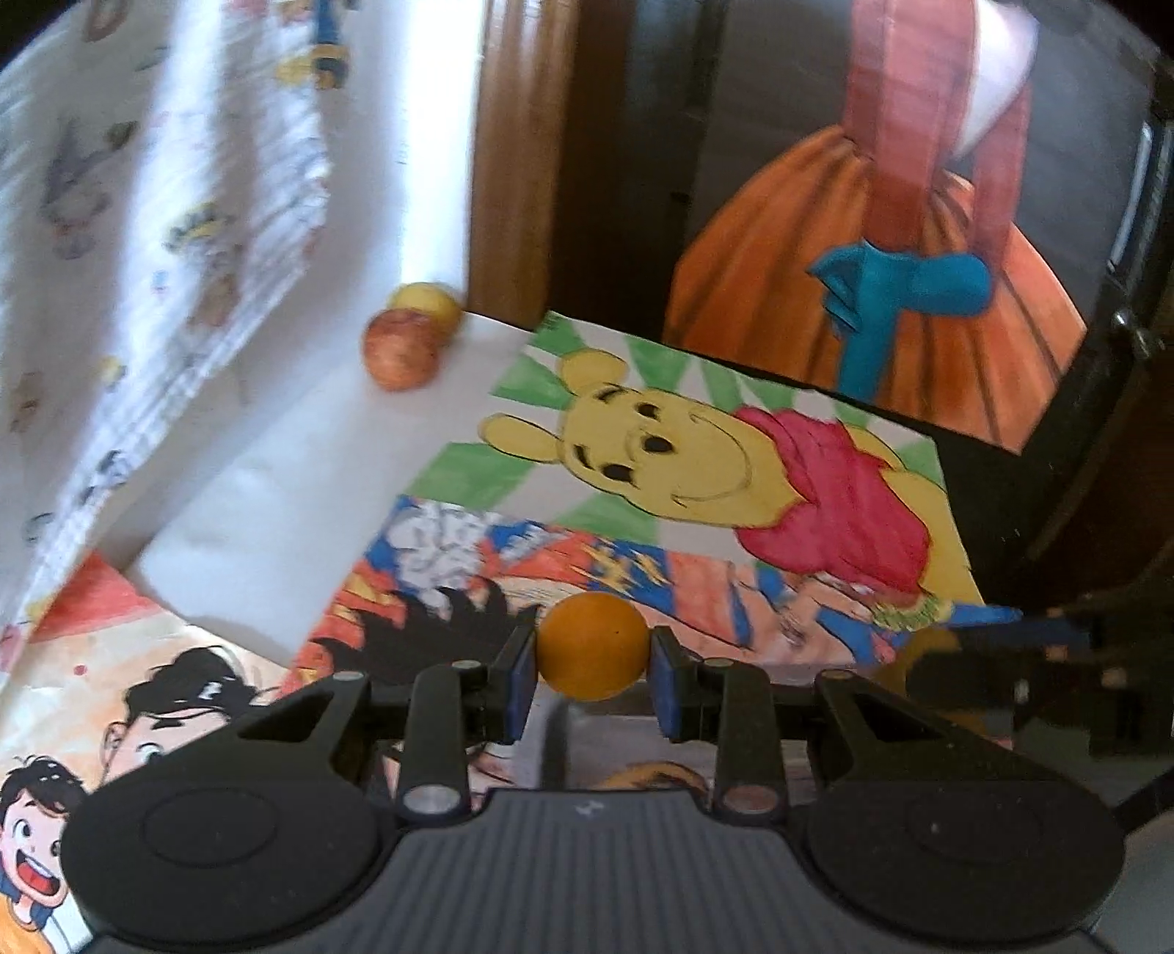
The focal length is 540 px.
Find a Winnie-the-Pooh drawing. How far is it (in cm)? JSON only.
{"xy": [704, 469], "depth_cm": 36.9}
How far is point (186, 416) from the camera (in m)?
0.260
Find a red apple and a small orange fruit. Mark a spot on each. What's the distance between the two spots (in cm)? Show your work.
Red apple: at (403, 346), depth ≈ 36.7 cm
Small orange fruit: at (592, 647), depth ≈ 14.1 cm
Offset across the image ≈ 20.6 cm
Depth offset = 36.7 − 14.1 = 22.6 cm
Total distance = √(offset across the image² + depth offset²) = √(20.6² + 22.6²) = 30.6 cm
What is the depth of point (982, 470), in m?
0.695
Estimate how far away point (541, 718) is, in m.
0.212
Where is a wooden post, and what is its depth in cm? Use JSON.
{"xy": [514, 145], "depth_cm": 37.2}
